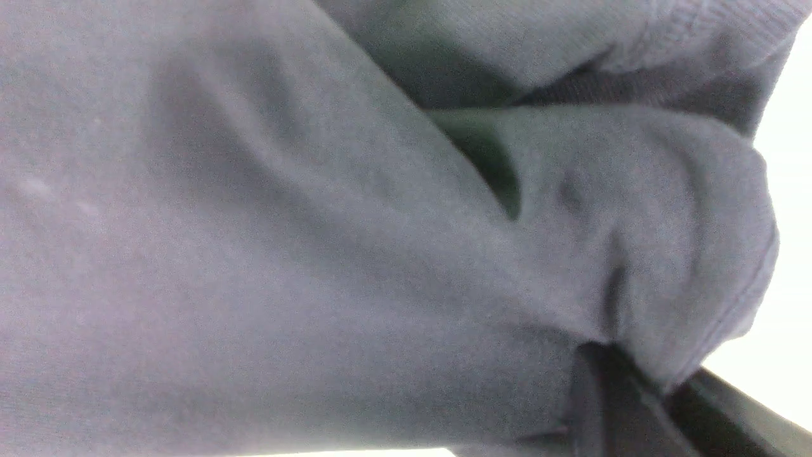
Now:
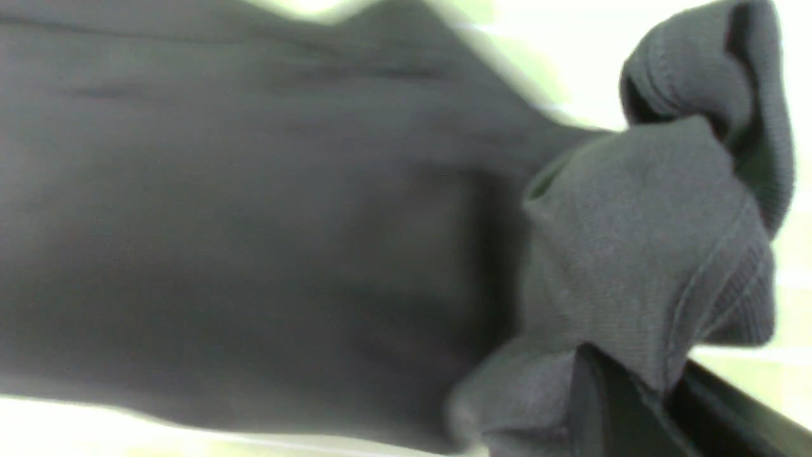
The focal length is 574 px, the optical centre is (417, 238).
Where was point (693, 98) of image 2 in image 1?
moved
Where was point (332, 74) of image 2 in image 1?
out of view
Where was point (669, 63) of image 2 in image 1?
moved
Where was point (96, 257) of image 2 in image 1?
out of view
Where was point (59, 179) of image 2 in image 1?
out of view
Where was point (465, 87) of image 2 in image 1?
out of view
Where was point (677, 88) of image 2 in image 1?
moved
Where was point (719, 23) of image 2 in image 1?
moved
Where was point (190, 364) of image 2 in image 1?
out of view
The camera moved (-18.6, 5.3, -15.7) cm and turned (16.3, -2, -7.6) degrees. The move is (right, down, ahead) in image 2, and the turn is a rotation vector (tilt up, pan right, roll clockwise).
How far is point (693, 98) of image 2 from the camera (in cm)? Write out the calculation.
Same point in image 1: it moved, so can't triangulate
Depth by eye ≈ 11.8 cm
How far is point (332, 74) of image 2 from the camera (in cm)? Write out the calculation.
Same point in image 1: out of view, so can't triangulate
Depth by eye ≈ 31.5 cm
